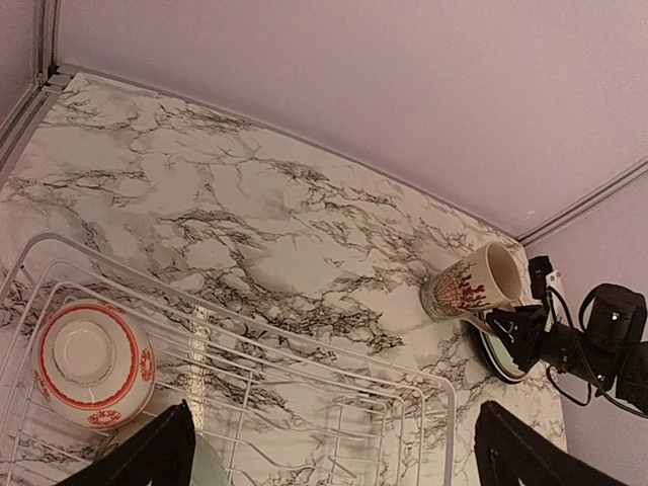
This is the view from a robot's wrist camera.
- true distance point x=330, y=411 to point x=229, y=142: 382 millimeters
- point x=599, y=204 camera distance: 728 millimeters
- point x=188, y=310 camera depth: 331 millimeters
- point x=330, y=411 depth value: 362 millimeters
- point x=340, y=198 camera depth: 536 millimeters
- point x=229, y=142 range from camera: 461 millimeters
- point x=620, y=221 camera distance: 671 millimeters
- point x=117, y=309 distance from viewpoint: 240 millimeters
